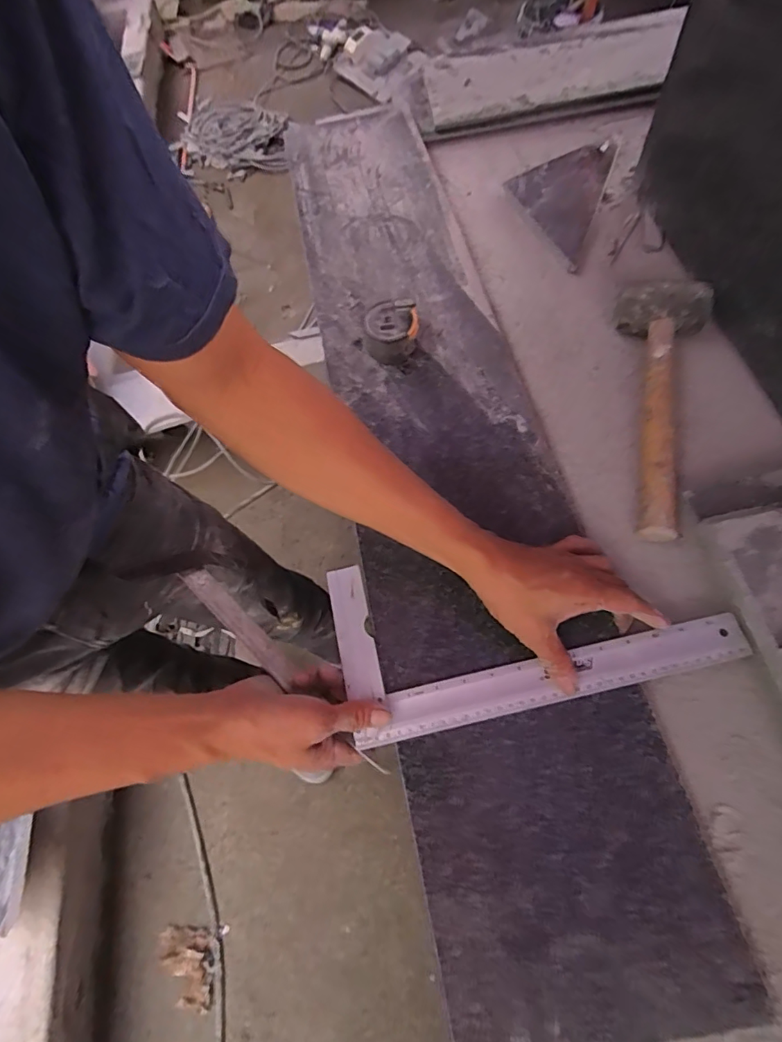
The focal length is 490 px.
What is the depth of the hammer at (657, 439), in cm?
54.8
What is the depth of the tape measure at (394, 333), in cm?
60.2
